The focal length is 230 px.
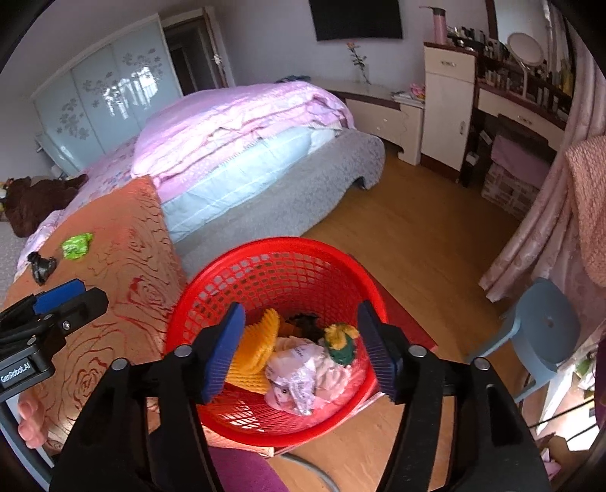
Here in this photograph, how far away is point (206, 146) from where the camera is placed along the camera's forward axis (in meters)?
0.674

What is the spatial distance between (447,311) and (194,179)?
0.958 metres

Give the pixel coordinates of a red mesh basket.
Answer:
(280, 261)

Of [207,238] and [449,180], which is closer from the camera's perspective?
[207,238]

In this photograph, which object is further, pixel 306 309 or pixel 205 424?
pixel 306 309

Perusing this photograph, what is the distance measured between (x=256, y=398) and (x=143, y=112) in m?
3.818

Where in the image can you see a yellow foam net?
[253, 348]

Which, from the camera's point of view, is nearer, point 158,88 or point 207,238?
point 207,238

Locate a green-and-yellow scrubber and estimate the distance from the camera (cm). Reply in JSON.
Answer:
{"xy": [340, 342], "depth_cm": 20.2}

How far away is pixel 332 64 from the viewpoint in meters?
1.641

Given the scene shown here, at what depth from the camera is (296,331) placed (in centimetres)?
28.1

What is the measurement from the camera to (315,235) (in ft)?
3.278

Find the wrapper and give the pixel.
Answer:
[77, 245]

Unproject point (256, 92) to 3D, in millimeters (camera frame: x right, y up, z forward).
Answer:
(-192, 675, 825)

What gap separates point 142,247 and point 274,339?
20.9 centimetres

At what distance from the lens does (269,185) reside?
0.850m

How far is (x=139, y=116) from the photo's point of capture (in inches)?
94.45

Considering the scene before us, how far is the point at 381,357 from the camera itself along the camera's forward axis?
76mm

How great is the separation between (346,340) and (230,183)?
0.699 meters

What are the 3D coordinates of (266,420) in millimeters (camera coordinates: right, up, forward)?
(-35, -176, 191)

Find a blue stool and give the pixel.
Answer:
[545, 321]

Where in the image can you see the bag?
(40,267)

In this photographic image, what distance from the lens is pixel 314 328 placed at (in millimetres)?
290
